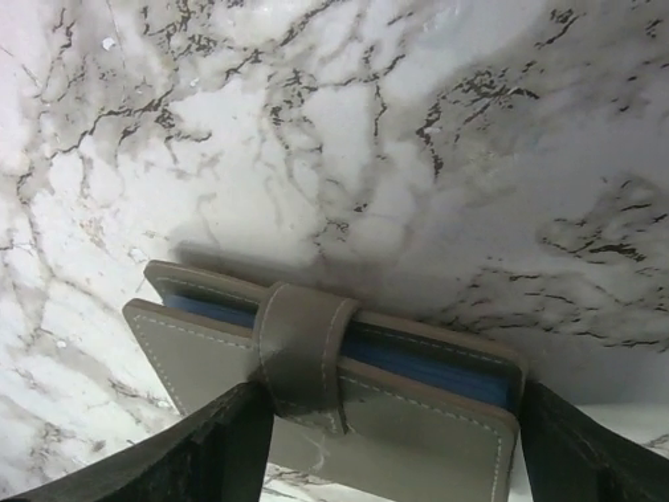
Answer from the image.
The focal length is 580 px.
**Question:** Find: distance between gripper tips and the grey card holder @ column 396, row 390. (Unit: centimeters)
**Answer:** 2.3

